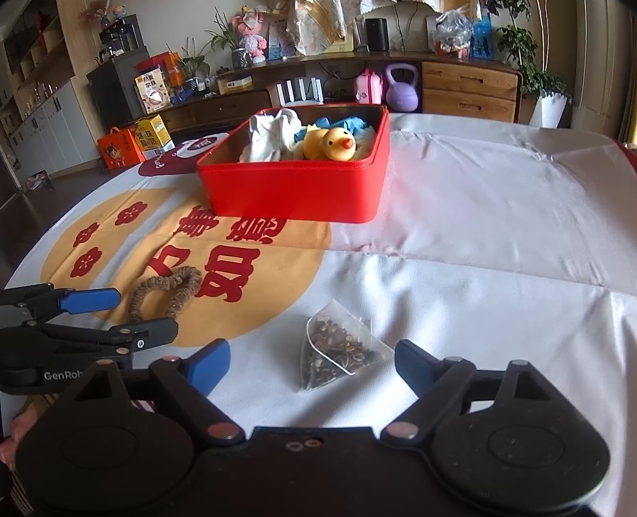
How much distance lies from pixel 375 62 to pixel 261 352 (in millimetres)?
1626

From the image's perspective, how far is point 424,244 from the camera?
239 mm

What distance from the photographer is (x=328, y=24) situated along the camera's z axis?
1.312m

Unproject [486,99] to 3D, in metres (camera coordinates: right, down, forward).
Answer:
(0.815, -0.787, 1.166)

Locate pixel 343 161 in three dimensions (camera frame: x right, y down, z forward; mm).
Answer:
(20, -76, 231)

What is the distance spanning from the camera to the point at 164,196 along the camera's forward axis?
378mm

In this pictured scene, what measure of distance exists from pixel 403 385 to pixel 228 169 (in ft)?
0.759

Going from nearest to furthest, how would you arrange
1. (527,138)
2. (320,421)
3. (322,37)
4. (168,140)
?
(320,421), (527,138), (322,37), (168,140)

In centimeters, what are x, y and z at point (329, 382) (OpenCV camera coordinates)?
(0.6, 7.0, 16.3)

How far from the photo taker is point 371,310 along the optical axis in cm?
19.7

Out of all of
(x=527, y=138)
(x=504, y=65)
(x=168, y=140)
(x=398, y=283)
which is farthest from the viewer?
(x=168, y=140)

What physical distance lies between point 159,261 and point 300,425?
8.12 inches

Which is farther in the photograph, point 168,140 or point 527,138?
point 168,140

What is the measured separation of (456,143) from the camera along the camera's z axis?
37.1cm

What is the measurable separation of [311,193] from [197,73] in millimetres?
2173

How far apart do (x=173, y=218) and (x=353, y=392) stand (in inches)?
10.84

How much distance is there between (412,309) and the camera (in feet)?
0.630

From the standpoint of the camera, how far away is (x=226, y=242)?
0.268 metres

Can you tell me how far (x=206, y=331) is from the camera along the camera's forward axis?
0.205m

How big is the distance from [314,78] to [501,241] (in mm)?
1684

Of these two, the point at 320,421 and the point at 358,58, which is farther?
the point at 358,58

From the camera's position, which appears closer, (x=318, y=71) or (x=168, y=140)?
(x=318, y=71)

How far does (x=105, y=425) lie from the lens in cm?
4.7
